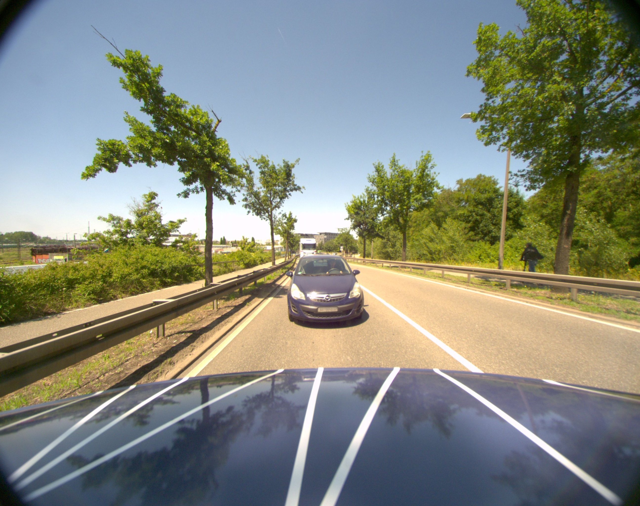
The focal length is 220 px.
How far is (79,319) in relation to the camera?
5418 millimetres

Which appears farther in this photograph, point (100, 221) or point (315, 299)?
point (100, 221)

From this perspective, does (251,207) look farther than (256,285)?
Yes

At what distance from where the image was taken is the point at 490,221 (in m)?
27.4

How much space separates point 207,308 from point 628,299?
8.55 metres

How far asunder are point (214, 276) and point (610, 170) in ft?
101

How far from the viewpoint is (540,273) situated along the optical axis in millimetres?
9285

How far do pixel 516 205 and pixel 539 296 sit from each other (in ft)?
92.9

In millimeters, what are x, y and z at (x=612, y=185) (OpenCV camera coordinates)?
(19384, -4672, 14967)

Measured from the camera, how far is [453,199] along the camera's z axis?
3373 centimetres

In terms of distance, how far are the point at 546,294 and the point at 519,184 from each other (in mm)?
4488

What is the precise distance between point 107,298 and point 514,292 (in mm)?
13373

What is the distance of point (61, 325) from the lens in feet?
16.4

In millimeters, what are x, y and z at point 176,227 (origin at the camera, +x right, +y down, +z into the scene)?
(-8174, -1586, 12665)

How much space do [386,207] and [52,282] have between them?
64.7ft

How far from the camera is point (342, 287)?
5004 mm

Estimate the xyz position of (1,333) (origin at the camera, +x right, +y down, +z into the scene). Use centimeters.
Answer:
(-630, 153, 442)

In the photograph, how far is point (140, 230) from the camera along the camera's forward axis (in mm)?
12768

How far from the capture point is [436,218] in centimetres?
3327

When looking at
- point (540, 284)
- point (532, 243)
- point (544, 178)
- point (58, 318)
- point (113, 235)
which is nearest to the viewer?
point (58, 318)

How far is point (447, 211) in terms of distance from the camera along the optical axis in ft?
103

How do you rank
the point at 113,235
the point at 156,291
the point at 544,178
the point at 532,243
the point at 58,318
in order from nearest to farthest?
the point at 58,318 → the point at 544,178 → the point at 156,291 → the point at 113,235 → the point at 532,243

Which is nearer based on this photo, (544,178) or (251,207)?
(544,178)
